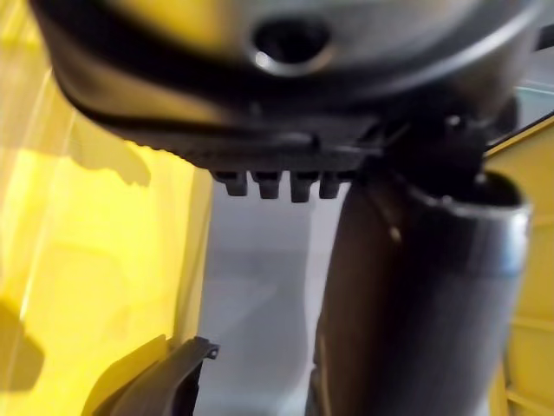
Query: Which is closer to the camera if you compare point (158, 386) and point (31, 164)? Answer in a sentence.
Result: Comparing point (158, 386) and point (31, 164), the smaller distance from the camera belongs to point (158, 386).
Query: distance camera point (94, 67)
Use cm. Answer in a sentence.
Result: From where the picture was taken, point (94, 67) is about 4.3 centimetres away.
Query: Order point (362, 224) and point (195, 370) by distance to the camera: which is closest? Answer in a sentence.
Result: Of point (362, 224) and point (195, 370), nearest the camera position is point (362, 224).
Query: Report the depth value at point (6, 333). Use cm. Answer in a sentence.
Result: Measured from the camera, point (6, 333) is 10.2 centimetres away.
